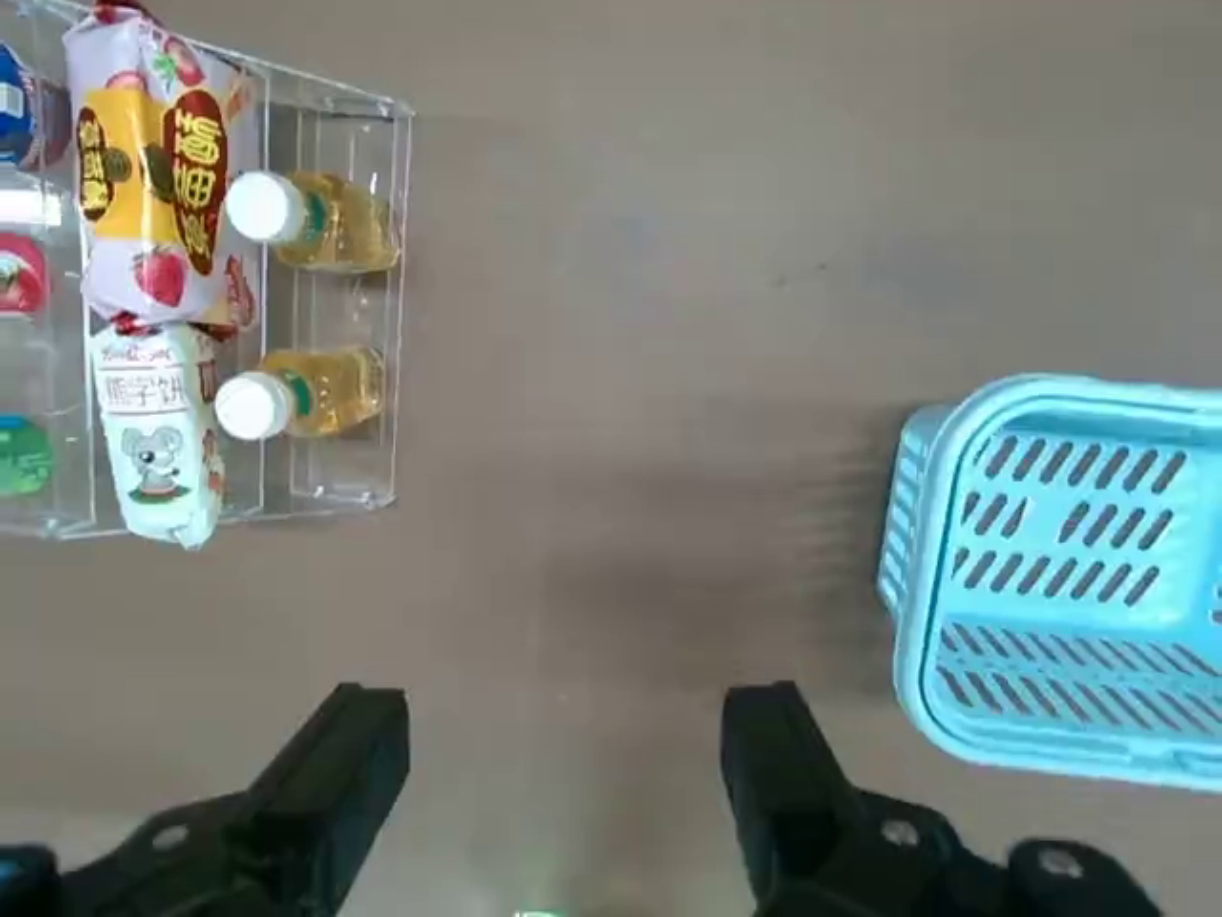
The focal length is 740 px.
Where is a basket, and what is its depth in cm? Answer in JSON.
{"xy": [1070, 574], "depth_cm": 60.1}
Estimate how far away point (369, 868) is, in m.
0.691
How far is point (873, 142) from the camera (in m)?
0.550
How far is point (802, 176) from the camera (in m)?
0.557
